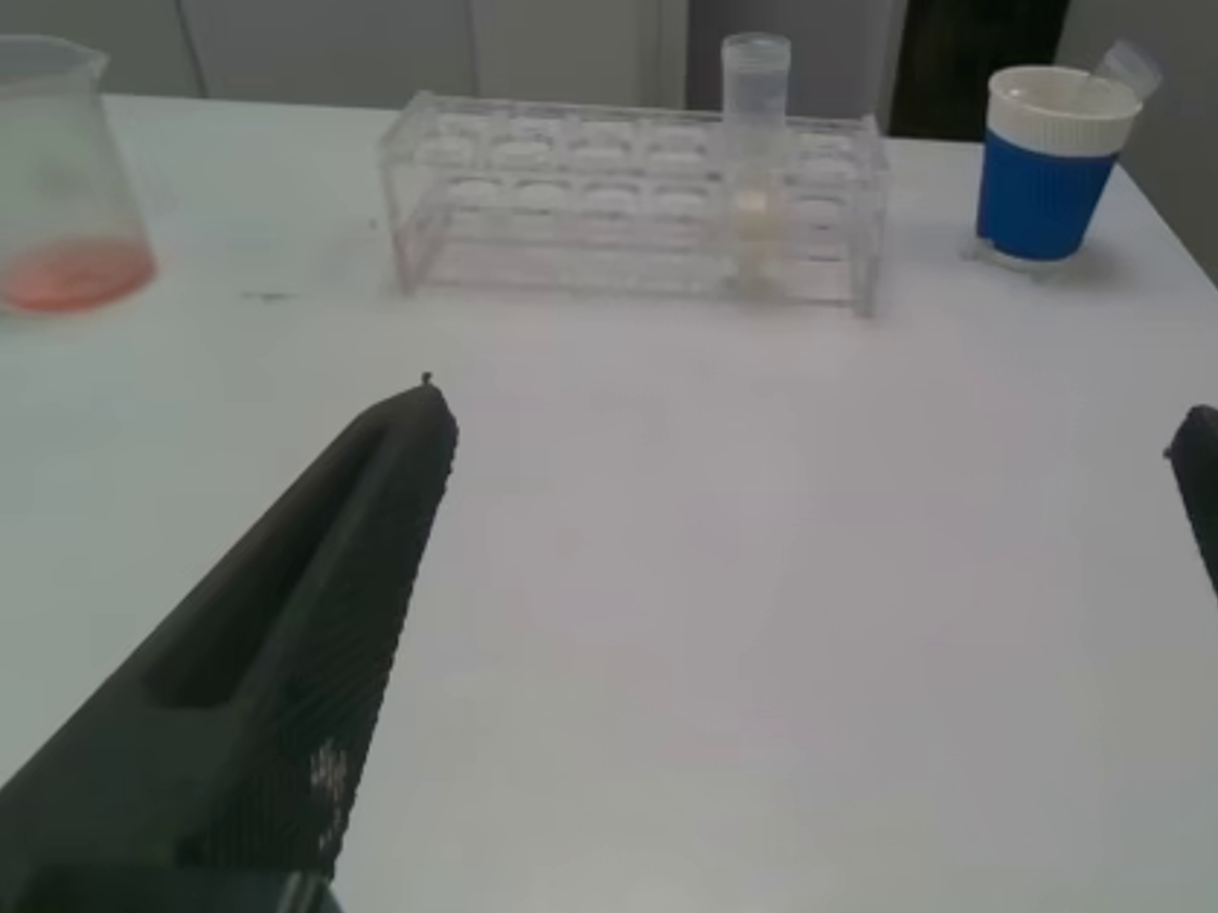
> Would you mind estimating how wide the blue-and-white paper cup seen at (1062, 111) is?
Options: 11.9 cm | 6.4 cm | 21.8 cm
6.4 cm
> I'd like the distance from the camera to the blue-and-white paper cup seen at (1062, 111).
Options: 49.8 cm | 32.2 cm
49.8 cm
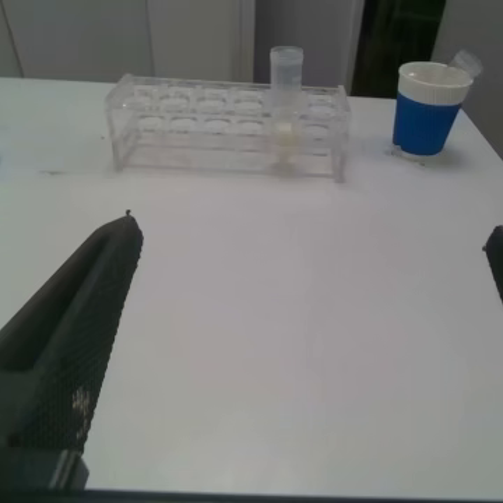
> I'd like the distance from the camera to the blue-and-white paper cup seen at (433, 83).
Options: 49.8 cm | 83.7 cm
49.8 cm
